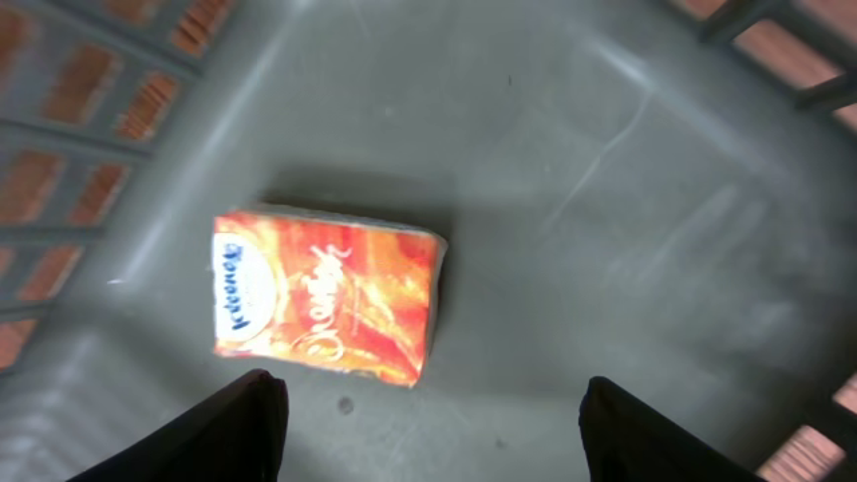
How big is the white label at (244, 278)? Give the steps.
Real span ≈ 3.5 cm
Endpoints: (242, 237), (247, 340)
Span in the image = √((247 - 242)² + (340 - 237)²) = 103 px
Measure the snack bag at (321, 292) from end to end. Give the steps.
Real span ≈ 7.4 cm
Endpoints: (214, 275), (433, 310)
Span in the image = √((433 - 214)² + (310 - 275)²) = 222 px
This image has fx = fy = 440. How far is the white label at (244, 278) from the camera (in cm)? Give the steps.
Depth = focal length · real span / span in the image = 440 · 3.5 / 103 = 15.0 cm
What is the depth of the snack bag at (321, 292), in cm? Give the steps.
Depth = focal length · real span / span in the image = 440 · 7.4 / 222 = 14.7 cm
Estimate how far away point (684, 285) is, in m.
0.15
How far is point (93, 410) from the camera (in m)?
0.19
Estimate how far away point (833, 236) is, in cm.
13.9
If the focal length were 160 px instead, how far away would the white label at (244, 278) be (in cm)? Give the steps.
Depth = focal length · real span / span in the image = 160 · 3.5 / 103 = 5.4 cm
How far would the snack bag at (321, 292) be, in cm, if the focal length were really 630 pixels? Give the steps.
Depth = focal length · real span / span in the image = 630 · 7.4 / 222 = 21.0 cm
